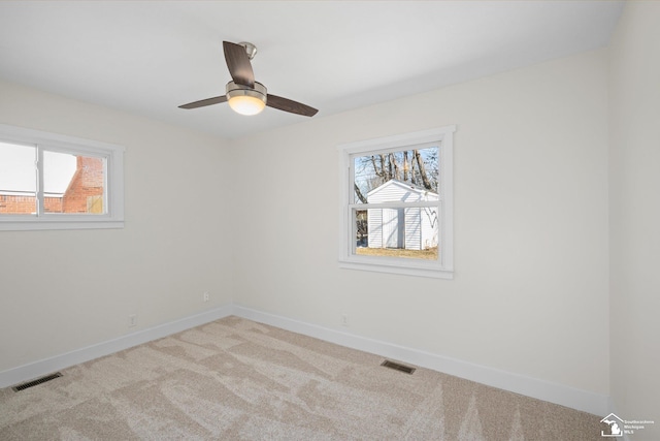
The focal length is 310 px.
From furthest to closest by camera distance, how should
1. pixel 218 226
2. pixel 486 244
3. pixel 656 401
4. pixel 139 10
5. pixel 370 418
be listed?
pixel 218 226
pixel 486 244
pixel 370 418
pixel 139 10
pixel 656 401

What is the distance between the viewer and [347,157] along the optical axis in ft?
11.3

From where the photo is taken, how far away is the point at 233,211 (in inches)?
180

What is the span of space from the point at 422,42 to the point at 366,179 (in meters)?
1.56

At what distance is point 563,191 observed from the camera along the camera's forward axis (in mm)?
2295

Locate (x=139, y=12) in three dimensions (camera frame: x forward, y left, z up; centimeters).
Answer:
(178, 109, 119)

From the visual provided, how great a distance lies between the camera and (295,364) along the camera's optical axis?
9.80 feet

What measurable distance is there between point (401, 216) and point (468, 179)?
2.50ft

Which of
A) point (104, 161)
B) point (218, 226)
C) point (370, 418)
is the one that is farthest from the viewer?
point (218, 226)

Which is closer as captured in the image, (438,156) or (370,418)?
(370,418)

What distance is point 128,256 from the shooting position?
347cm

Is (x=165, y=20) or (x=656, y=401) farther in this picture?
(x=165, y=20)

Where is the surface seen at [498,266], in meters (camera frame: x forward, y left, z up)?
(2.57, -1.39, -0.38)

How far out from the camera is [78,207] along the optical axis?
317cm

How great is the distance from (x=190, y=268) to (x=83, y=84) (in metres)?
2.30

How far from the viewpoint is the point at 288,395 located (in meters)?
2.48

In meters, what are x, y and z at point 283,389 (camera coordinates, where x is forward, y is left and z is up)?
(2.55, 0.38, -1.39)

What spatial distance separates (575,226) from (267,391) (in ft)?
8.75

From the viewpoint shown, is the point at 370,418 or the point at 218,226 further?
the point at 218,226

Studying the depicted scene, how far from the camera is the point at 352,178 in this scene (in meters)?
3.52

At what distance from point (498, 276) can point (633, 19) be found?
1789mm

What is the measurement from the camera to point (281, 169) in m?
4.01

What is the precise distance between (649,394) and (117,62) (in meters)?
3.80
